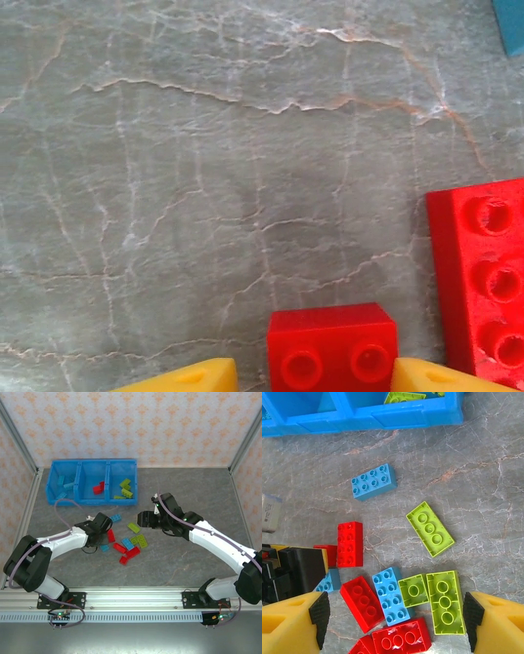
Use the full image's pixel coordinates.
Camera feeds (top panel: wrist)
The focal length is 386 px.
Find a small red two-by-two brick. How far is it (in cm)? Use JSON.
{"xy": [333, 362], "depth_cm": 9.1}
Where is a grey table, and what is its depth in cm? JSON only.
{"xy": [195, 175], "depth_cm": 10.7}
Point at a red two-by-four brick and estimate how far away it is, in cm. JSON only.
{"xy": [513, 288], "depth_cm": 9.3}
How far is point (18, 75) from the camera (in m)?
0.104
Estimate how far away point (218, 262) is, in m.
0.109
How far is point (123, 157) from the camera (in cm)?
10.6
